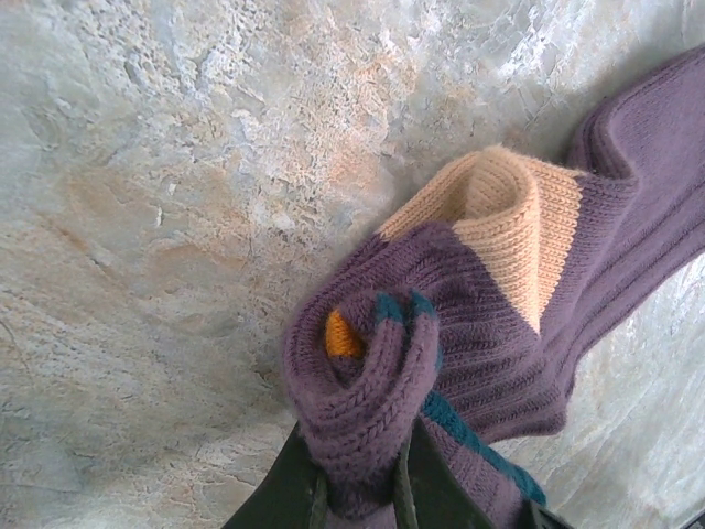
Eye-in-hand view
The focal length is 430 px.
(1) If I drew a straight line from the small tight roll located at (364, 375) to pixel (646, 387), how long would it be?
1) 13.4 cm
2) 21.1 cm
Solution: 2
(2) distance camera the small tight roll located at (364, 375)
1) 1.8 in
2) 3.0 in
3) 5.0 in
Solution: 2
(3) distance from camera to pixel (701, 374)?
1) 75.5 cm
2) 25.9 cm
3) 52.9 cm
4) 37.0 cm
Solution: 2
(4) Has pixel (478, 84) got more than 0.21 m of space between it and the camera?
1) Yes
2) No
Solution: 2
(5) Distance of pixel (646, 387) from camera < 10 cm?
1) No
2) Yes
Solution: 1
